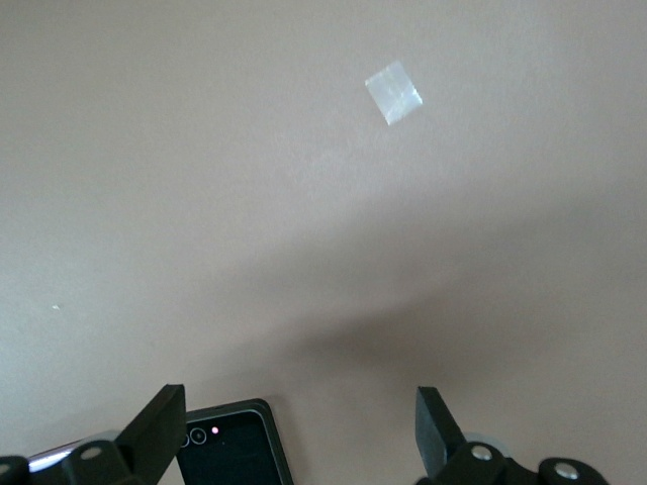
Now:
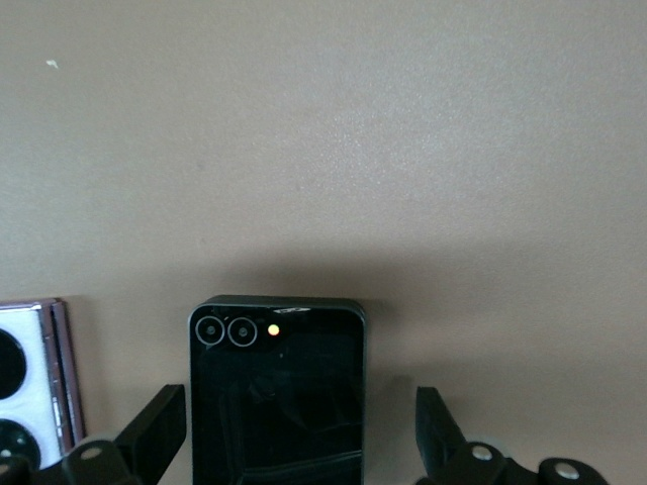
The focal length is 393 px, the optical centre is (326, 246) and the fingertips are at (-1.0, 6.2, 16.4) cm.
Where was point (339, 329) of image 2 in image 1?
[249, 422]
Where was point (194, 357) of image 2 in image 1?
[179, 454]
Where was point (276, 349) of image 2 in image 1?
[219, 441]
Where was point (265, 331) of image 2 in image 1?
[210, 432]
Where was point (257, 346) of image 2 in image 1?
[208, 442]
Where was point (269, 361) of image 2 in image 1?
[217, 448]
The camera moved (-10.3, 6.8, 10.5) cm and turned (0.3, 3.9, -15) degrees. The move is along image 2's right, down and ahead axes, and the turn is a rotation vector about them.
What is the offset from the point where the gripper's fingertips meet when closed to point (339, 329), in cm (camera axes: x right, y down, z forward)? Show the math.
Same point in image 1: (249, 422)
Lens distortion: small
Corrected for the turn = (249, 422) rotated by (-0.3, -3.9, 15) degrees = (176, 398)
Shift in x = 176 − 339 = -163 px
Pixels from centre = 176 − 326 = -150 px
Depth = (focal length × move right − pixels from centre × move ahead) / shift = (393 × (-10.3) − (-150) × 10.5) / (-163) = (-4047.9 − (-1575)) / (-163) = -2472.9 / (-163) = 15.2 cm
Right of the camera = (x − centre x) × depth / focal length = (339 − 326) × 15.2 / 393 = 0.5 cm
Down from the camera = (y − centre y) × depth / focal length = (329 − 246) × 15.2 / 393 = 3.2 cm
From the fingertips = (right, down, depth) − fingertips = (0.5, 3.2, 15.2) − (-1.0, 6.2, 16.4) = (1.5, -3.0, -1.2) cm
Between the fingers? no
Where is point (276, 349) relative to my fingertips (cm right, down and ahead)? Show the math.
Same point in image 1: (219, 441)
Lens distortion: small
Corrected for the turn = (219, 441) rotated by (-0.3, -3.9, 15) degrees = (141, 410)
Shift in x = 141 − 276 = -135 px
Pixels from centre = 141 − 326 = -185 px
Depth = (focal length × move right − pixels from centre × move ahead) / shift = (393 × (-10.3) − (-185) × 10.5) / (-135) = (-4047.9 − (-1942.5)) / (-135) = -2105.4 / (-135) = 15.6 cm
Right of the camera = (x − centre x) × depth / focal length = (276 − 326) × 15.6 / 393 = -2.0 cm
Down from the camera = (y − centre y) × depth / focal length = (349 − 246) × 15.6 / 393 = 4.1 cm
From the fingertips = (right, down, depth) − fingertips = (-2.0, 4.1, 15.6) − (-1.0, 6.2, 16.4) = (-1.0, -2.1, -0.8) cm
Between the fingers? no
